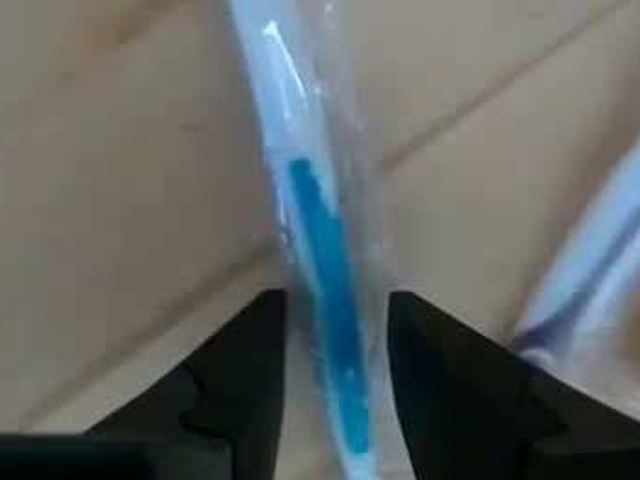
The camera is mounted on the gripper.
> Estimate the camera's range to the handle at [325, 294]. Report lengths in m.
0.105
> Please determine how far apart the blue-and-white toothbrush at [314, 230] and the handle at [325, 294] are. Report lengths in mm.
12
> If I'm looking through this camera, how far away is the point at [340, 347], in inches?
4.3
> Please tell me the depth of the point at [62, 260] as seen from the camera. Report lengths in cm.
9.2
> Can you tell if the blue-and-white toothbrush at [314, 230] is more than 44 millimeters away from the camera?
Yes
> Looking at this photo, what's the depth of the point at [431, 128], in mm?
104
